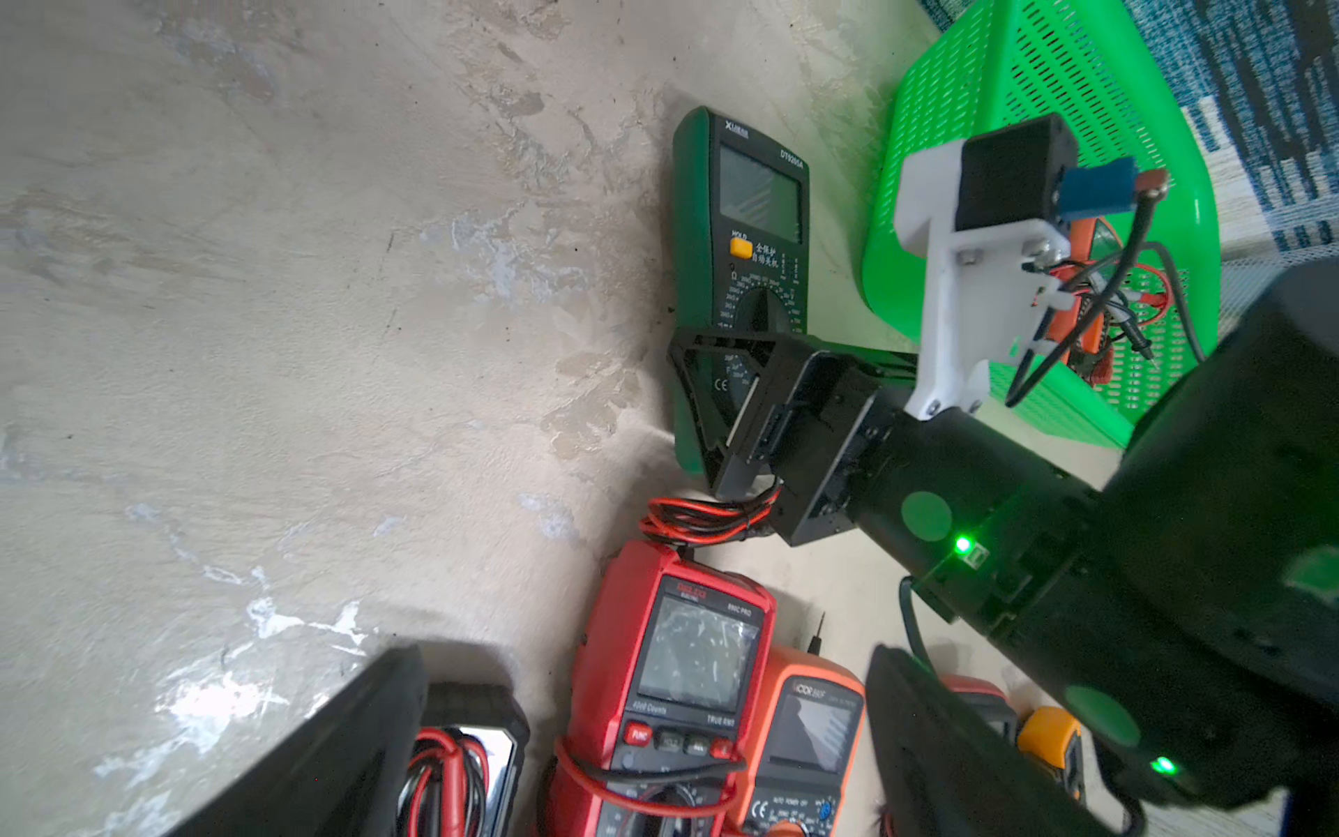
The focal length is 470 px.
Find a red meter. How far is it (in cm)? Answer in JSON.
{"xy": [671, 655], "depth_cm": 20.2}
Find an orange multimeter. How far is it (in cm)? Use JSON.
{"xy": [797, 751], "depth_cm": 24.1}
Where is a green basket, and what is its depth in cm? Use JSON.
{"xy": [1029, 59], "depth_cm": 33.9}
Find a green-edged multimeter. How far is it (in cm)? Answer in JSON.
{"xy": [741, 178], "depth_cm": 24.5}
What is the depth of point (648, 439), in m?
0.25
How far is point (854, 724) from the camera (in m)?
0.26
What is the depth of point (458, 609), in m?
0.20
